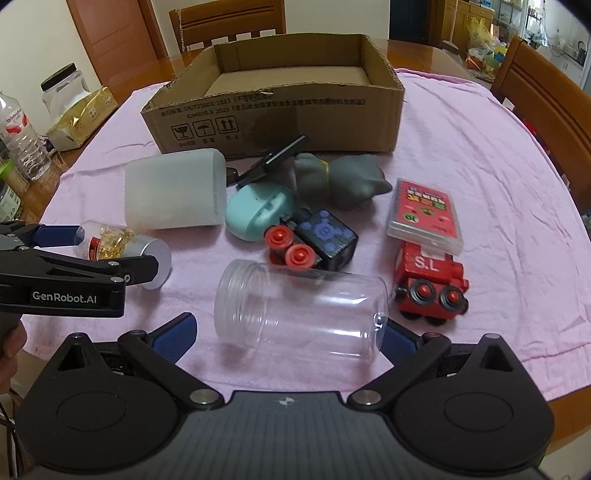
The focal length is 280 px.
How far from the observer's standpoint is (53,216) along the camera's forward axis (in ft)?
0.892

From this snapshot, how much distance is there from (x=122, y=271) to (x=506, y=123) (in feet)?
1.603

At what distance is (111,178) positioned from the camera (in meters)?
0.287

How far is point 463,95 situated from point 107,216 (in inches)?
20.67

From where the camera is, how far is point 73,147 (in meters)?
0.359

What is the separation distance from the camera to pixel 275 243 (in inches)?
7.02

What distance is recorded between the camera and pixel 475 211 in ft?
0.680

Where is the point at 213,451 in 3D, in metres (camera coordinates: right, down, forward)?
(-0.014, 0.039, 0.042)

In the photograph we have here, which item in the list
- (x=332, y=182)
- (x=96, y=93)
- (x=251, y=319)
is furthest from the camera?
(x=96, y=93)

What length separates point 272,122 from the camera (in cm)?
22.9

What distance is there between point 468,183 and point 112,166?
0.421m

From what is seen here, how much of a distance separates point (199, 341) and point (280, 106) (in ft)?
0.652

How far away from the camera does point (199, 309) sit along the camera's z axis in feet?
0.620

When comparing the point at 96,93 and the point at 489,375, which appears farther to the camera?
the point at 96,93

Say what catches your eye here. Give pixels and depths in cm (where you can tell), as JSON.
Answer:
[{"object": "red toy train", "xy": [430, 281], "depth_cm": 15.7}, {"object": "grey figurine", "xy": [344, 181], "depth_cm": 18.9}, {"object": "card box", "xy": [425, 214], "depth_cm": 17.7}, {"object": "frosted white tub", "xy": [174, 188], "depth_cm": 19.6}, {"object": "clear jar", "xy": [303, 310]}, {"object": "black toy train", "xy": [314, 246], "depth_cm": 17.6}]

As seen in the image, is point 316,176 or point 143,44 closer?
point 316,176

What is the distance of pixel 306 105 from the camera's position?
211 millimetres

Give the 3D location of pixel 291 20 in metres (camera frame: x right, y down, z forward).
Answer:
(0.028, -1.680, 1.455)
